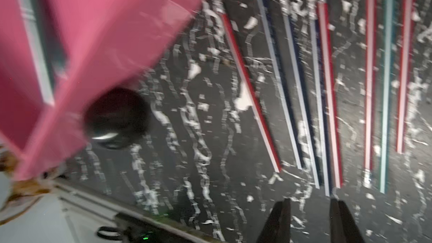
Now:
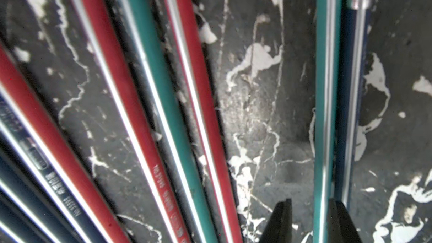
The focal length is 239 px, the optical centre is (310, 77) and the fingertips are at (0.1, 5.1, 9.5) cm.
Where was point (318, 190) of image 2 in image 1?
out of view
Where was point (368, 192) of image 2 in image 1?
out of view
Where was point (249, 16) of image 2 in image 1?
out of view
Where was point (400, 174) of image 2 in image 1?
out of view
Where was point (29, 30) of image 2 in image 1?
[338, 16]
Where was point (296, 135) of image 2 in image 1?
out of view
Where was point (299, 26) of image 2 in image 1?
out of view
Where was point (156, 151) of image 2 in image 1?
[373, 76]
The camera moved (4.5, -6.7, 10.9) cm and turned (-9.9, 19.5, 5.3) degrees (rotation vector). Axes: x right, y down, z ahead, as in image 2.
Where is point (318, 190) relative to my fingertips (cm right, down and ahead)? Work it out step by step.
Match in image 1: out of view, so can't triangulate
Depth ~ 10.1 cm
Right of the camera ~ 0.3 cm
Down from the camera ~ 4.4 cm
Offset = (right, down, depth) - fingertips = (0.3, 4.4, 10.1) - (0.1, 5.1, 9.5) = (0.2, -0.7, 0.6) cm
Between the fingers? maybe
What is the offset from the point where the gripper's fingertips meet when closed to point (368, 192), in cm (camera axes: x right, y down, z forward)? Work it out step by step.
Match in image 1: out of view, so can't triangulate
Depth ~ 10.9 cm
Right of the camera ~ 2.7 cm
Down from the camera ~ 4.9 cm
Offset = (right, down, depth) - fingertips = (2.7, 4.9, 10.9) - (0.1, 5.1, 9.5) = (2.6, -0.2, 1.4) cm
Between the fingers? maybe
